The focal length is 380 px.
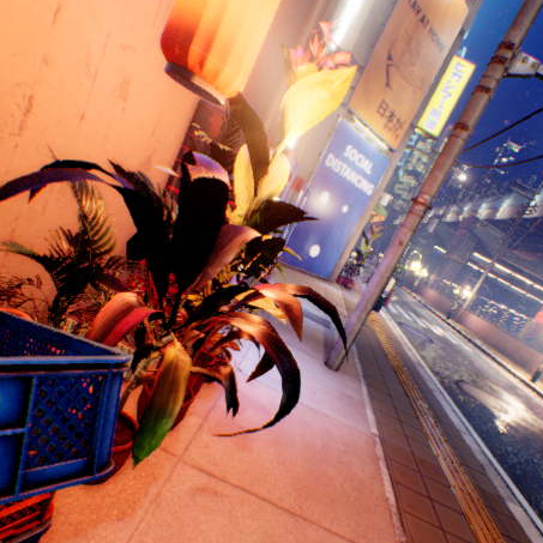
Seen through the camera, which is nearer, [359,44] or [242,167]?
[242,167]

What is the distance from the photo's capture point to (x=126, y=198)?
142 cm

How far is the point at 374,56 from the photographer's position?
10.7m

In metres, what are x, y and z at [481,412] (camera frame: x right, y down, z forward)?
(4.21, 2.84, 7.13)

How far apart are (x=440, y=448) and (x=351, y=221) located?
31.0 ft

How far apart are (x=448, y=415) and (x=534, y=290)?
57442mm

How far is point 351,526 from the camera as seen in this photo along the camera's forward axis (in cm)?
228

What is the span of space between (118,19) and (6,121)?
842 mm

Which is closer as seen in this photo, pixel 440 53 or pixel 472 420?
pixel 472 420

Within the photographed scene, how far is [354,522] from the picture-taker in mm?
2328

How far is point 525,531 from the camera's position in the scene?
312 centimetres

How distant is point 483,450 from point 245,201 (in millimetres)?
5247

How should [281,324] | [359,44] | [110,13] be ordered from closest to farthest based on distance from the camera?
[110,13]
[281,324]
[359,44]

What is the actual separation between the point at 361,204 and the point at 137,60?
1084 cm

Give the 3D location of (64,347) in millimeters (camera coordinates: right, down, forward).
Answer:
(-557, 211, 1064)

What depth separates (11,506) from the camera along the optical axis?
47.1 inches

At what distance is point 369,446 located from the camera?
3.40 meters

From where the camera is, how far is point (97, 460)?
79cm

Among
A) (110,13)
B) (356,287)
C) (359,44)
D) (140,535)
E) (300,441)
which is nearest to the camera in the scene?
(140,535)

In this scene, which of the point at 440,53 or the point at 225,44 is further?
the point at 440,53

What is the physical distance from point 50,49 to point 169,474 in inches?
85.7

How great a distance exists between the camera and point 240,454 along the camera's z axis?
251 centimetres

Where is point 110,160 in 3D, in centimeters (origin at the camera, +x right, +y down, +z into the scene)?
(-105, -72, 271)
